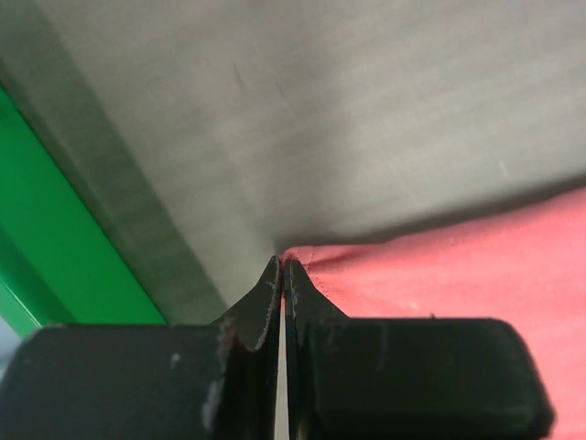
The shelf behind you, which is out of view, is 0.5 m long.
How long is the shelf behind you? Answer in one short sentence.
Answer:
The shelf behind me is 0.5 m long.
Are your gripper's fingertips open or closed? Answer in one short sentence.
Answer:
My gripper's fingertips are closed.
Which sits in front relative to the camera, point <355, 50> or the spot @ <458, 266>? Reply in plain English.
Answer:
Point <355, 50> is the nearer one.
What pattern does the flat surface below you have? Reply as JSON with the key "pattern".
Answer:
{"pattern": "streaky wood grain"}
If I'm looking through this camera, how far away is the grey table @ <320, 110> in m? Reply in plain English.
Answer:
It's 0.137 metres away.
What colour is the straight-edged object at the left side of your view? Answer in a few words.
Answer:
Bright green
